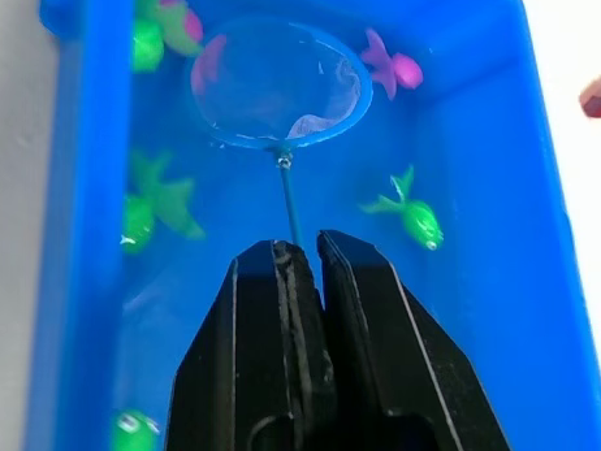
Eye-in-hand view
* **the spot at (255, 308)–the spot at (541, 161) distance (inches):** 7.4
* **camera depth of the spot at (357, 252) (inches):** 3.2
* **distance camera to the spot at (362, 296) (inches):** 2.7
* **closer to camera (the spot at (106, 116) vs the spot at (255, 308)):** spot at (255, 308)
